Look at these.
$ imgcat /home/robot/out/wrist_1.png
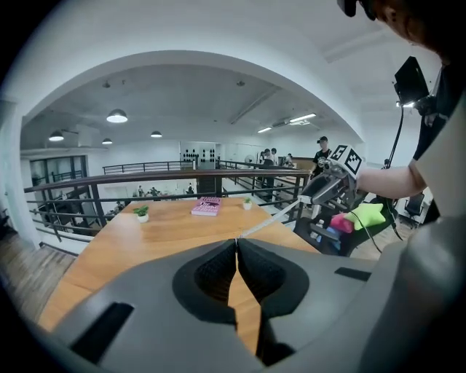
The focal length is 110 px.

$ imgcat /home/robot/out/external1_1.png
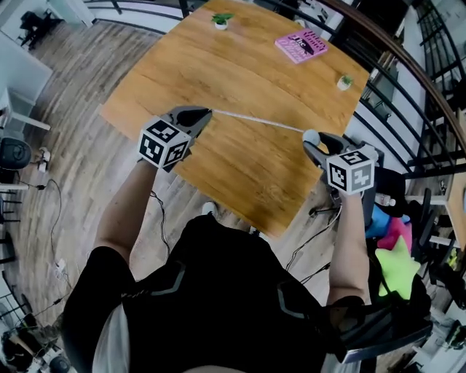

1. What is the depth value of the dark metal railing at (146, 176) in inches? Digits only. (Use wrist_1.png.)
30.5
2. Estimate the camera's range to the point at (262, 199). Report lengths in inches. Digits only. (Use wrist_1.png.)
113.4
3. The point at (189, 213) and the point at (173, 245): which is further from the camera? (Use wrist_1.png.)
point at (189, 213)
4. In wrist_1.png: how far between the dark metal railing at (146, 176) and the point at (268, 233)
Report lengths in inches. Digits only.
39.0
